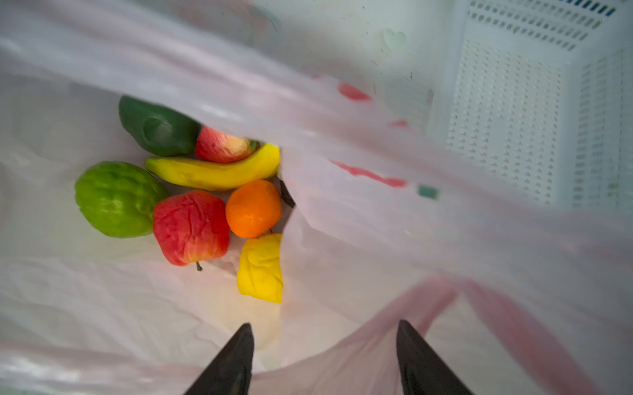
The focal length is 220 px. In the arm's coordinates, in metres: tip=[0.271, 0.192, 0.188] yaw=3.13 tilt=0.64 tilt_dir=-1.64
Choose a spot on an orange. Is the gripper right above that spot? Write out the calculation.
Orange: at (254, 204)
Where the gripper would land: (312, 276)
Offset right in the image ≈ -0.058 m
Offset up in the image ≈ 0.068 m
Image right, in the arm's axes = (cos(yaw), sin(yaw)) = (cos(3.13), sin(3.13)) = (-1.000, 0.012)
Image up, in the arm's axes = (-sin(yaw), cos(yaw)) = (-0.012, -1.000)
Move = offset right × image right + offset up × image up = -0.058 × (-1.000, 0.012) + 0.068 × (-0.012, -1.000) = (0.057, -0.069) m
Target = tip + move = (0.271, 0.192) + (0.057, -0.069) = (0.328, 0.123) m
Distance to move = √(0.057² + (-0.069)²) = 0.089 m
Lined up (within 0.02 m)? 0.089 ≥ 0.02, so no
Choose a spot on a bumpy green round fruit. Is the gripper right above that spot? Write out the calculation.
Bumpy green round fruit: at (119, 194)
Where the gripper would land: (312, 276)
Offset right in the image ≈ -0.174 m
Offset up in the image ≈ 0.074 m
Image right, in the arm's axes = (cos(yaw), sin(yaw)) = (cos(3.13), sin(3.13)) = (-1.000, 0.012)
Image up, in the arm's axes = (-sin(yaw), cos(yaw)) = (-0.012, -1.000)
Move = offset right × image right + offset up × image up = -0.174 × (-1.000, 0.012) + 0.074 × (-0.012, -1.000) = (0.173, -0.076) m
Target = tip + move = (0.271, 0.192) + (0.173, -0.076) = (0.444, 0.116) m
Distance to move = √(0.173² + (-0.076)²) = 0.189 m
Lined up (within 0.02 m)? 0.189 ≥ 0.02, so no
